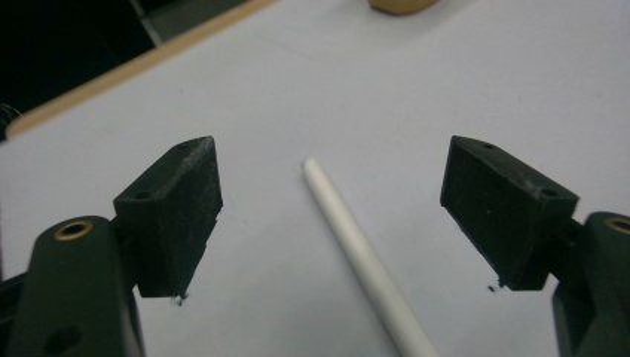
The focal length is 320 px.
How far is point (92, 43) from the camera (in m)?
1.327
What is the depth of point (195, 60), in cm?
34.3
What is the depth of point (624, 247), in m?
0.062
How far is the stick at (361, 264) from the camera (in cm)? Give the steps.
Actual size ≈ 1.3 cm
Edge pixels: (353, 270), (375, 256)
Size in pixels = √((375 − 353)² + (270 − 256)²) = 26 px
Depth = focal length × actual size ÷ size in pixels = 320 × 1.3 ÷ 26 = 16.0 cm
